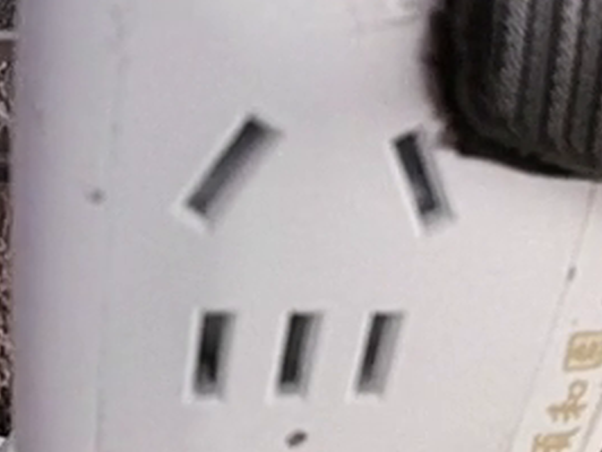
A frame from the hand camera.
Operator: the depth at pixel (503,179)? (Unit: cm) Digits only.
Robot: 5.5
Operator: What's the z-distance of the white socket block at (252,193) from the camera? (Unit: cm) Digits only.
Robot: 5.1
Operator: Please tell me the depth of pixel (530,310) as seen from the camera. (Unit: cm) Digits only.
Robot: 6.1
